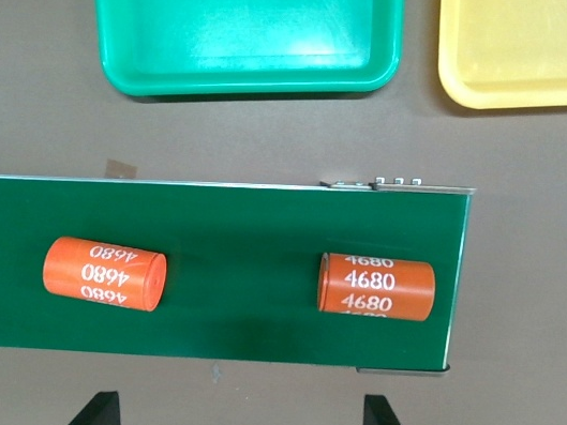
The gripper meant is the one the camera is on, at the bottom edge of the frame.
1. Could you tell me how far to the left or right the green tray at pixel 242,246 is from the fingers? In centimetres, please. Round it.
left 1 centimeter
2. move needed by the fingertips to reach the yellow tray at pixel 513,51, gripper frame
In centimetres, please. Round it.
right 22 centimeters / up 21 centimeters / forward 21 centimeters
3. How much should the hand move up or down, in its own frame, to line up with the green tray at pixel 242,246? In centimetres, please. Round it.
up 5 centimeters
